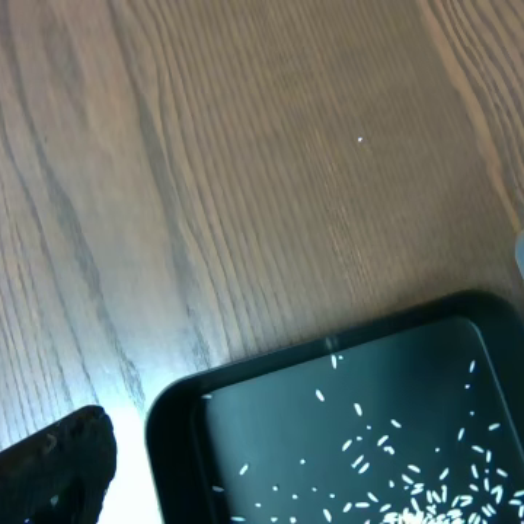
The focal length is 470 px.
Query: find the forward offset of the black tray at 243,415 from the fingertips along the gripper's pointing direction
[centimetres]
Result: 12.4 centimetres more.
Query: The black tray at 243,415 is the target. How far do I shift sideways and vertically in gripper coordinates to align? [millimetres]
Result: It's 46 millimetres left and 115 millimetres down.
